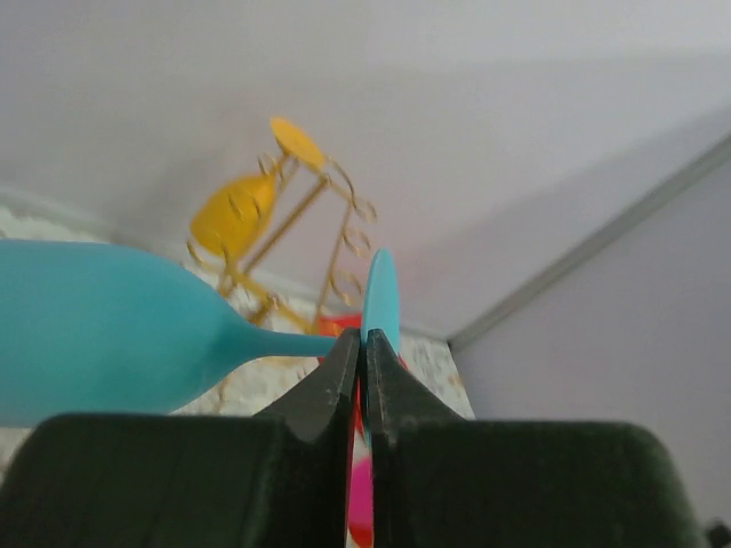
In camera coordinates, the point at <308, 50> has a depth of 560mm.
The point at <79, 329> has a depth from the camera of 135mm.
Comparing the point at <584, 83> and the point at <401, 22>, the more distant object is the point at <584, 83>.
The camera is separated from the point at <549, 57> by 645mm.
